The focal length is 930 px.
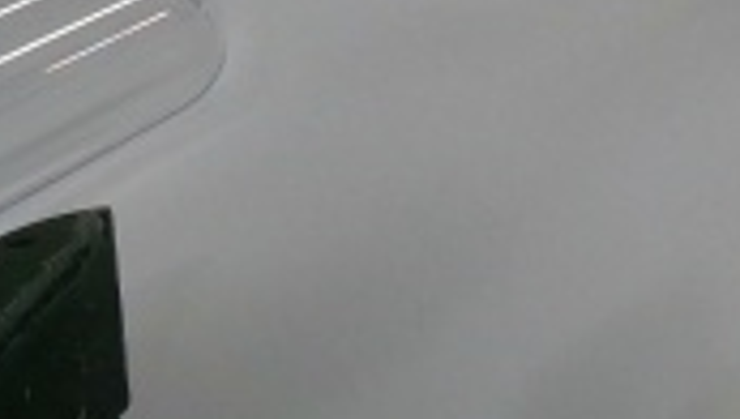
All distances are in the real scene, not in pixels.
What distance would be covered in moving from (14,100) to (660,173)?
12.8cm

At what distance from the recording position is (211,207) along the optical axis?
17.2 cm

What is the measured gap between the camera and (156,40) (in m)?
0.19

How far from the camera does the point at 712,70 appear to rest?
0.20 metres

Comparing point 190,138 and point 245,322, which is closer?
point 245,322

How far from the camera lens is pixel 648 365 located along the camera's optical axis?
16.0 centimetres

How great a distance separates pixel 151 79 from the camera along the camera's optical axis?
0.614 ft

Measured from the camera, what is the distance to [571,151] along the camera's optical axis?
187 mm

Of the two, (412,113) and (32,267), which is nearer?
(32,267)

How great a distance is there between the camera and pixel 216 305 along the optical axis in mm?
160

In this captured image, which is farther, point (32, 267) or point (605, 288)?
point (605, 288)

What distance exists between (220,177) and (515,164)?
58mm

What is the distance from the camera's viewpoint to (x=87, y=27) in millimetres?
194

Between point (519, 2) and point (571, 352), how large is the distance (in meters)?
0.09

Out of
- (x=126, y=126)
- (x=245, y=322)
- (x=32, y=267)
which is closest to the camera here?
(x=32, y=267)

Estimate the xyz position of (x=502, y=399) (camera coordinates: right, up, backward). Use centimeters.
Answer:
(2.2, -3.2, -15.4)

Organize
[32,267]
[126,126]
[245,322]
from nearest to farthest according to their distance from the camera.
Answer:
[32,267], [245,322], [126,126]

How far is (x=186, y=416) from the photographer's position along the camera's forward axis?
5.84 inches

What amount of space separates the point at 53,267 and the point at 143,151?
0.323 feet

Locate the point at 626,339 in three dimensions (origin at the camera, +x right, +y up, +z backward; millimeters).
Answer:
(46, -23, -162)

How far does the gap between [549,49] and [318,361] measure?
9.1cm

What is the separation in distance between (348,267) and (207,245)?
2.5 cm

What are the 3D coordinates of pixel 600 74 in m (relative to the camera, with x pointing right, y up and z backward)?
(0.051, 0.029, -0.200)
